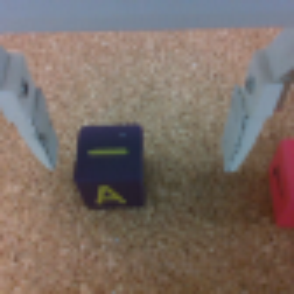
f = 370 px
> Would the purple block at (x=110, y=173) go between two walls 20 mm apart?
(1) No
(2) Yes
(1) No
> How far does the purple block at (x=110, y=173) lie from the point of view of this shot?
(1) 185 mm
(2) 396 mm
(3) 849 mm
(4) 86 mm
(1) 185 mm
